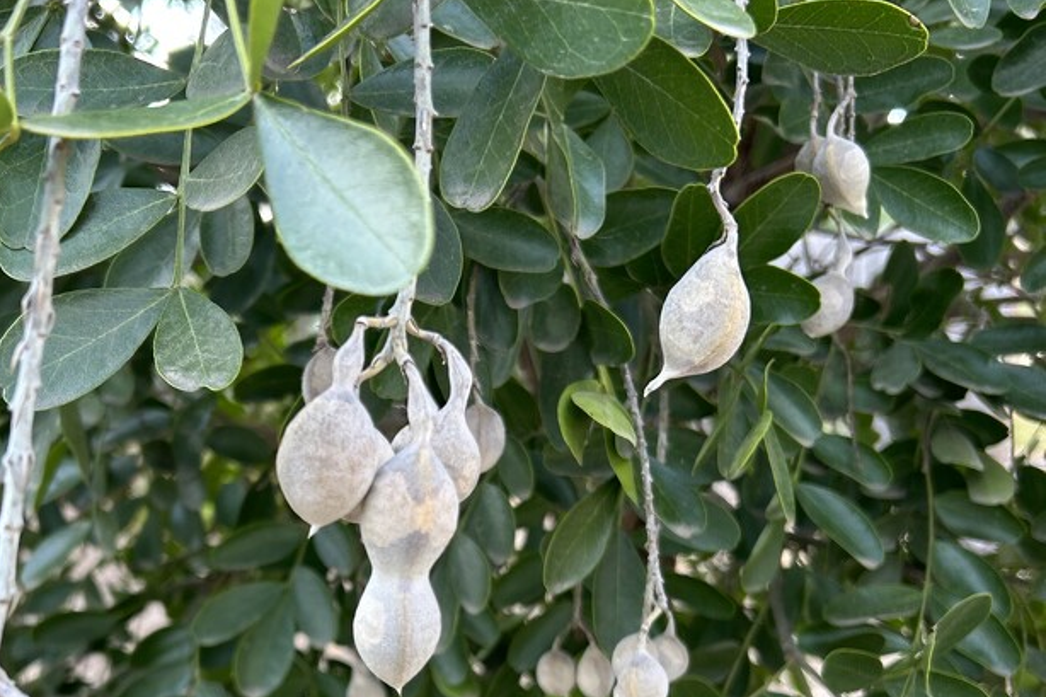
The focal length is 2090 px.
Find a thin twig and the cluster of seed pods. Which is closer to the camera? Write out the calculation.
Thin twig: at (36, 329), depth ≈ 29.7 cm
Cluster of seed pods: at (389, 491), depth ≈ 34.6 cm
Compare the depths: 29.7 < 34.6
Closer to the camera: thin twig
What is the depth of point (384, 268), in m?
0.297
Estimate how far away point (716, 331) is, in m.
0.396
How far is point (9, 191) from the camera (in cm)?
42.2
